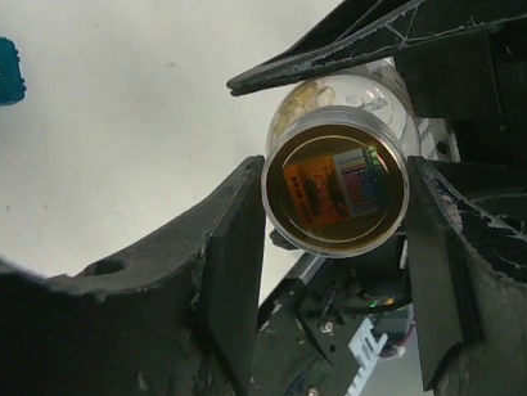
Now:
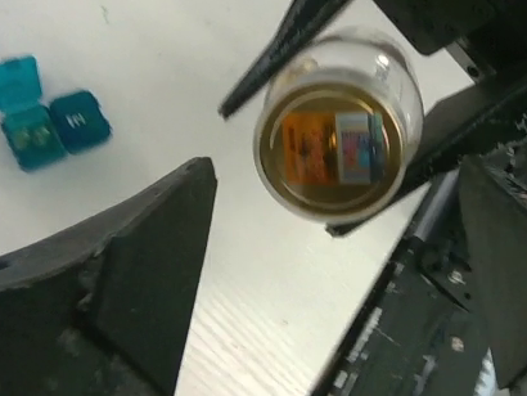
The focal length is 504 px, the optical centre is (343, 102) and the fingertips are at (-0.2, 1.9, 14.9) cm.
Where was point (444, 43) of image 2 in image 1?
[436, 115]
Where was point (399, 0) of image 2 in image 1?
[414, 61]
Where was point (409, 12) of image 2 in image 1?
[420, 75]
